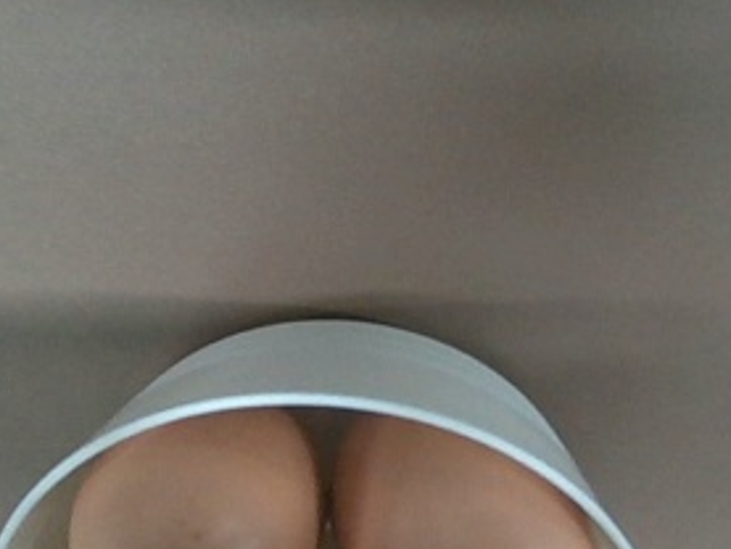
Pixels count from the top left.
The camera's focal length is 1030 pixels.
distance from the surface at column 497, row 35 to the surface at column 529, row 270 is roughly 4.2 cm
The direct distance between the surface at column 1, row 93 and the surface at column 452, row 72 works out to 7.6 cm.
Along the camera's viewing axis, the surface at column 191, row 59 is 17.3 cm out.
